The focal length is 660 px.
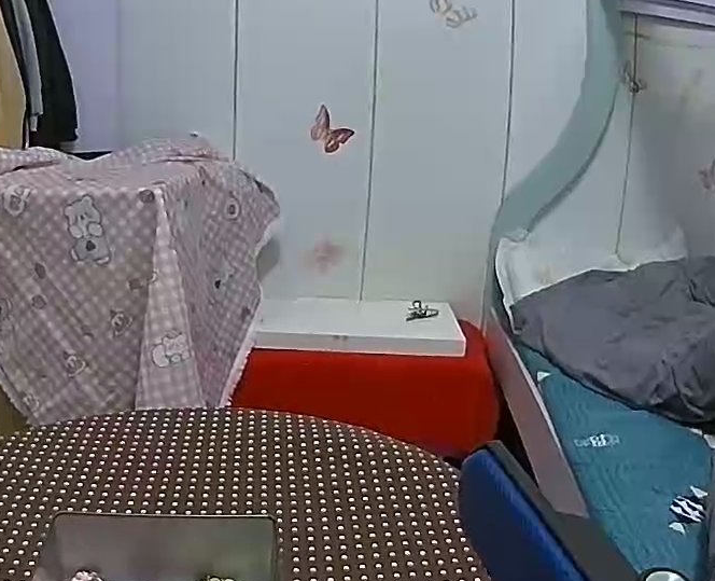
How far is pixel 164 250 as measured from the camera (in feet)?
3.863

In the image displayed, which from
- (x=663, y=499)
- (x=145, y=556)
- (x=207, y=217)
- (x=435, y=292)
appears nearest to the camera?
(x=145, y=556)

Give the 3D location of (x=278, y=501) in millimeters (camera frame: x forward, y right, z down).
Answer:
(525, -59, 172)

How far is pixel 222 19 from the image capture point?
174.7 centimetres

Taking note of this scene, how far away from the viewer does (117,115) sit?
175.7 centimetres

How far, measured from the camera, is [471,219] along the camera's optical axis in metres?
1.933

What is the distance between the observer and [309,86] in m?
1.815

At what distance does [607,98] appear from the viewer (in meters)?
1.804

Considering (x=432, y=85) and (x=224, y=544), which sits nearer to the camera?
(x=224, y=544)

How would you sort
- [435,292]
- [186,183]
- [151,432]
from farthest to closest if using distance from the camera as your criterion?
[435,292] → [186,183] → [151,432]

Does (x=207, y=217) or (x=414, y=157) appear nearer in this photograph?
(x=207, y=217)

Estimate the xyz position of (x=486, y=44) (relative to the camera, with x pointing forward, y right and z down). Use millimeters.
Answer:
(1785, 390, -678)

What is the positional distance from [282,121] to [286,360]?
67.5cm

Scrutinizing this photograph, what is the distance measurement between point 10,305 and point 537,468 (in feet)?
3.764

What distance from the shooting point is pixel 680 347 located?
1274mm

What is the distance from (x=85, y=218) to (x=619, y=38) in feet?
5.074

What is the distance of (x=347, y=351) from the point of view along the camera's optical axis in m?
1.719

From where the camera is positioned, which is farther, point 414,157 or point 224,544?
point 414,157

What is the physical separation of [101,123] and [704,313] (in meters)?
1.678

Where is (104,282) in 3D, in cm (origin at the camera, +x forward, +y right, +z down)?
(120.3, -47.7, -1.3)

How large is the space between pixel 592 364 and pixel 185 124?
1.271 metres

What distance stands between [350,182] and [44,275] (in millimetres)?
953

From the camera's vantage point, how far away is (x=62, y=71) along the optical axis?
5.284 ft
